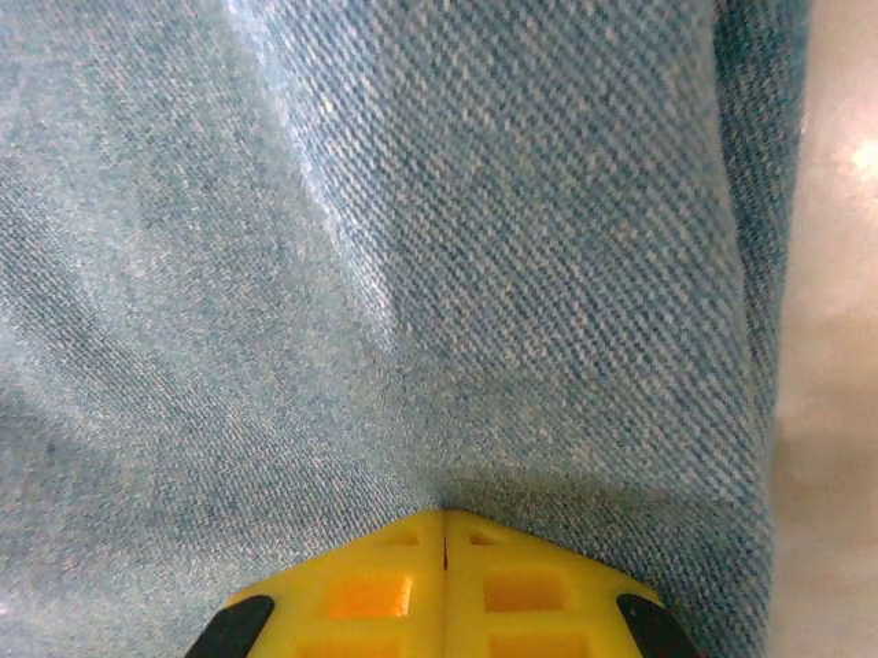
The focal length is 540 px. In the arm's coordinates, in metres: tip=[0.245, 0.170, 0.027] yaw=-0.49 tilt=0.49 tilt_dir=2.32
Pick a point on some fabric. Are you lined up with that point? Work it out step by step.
Fabric: at (354, 266)
Going straight down, the gripper lands at: (442, 538)
Error right in the picture ≈ -0.006 m
Error up in the picture ≈ 0.049 m
Picture right, in the arm's axes = (cos(yaw), sin(yaw)) = (cos(-0.49), sin(-0.49)) = (0.882, -0.471)
Picture up, in the arm's axes = (-sin(yaw), cos(yaw)) = (0.471, 0.882)
Move = error right × picture right + error up × picture up = -0.006 × (0.882, -0.471) + 0.049 × (0.471, 0.882) = (0.018, 0.046) m
Goal = tip + move = (0.245, 0.170) + (0.018, 0.046) = (0.263, 0.216) m
Distance to move = √(0.018² + 0.046²) = 0.049 m
Lined up (within 0.02 m)? 0.049 ≥ 0.02, so no
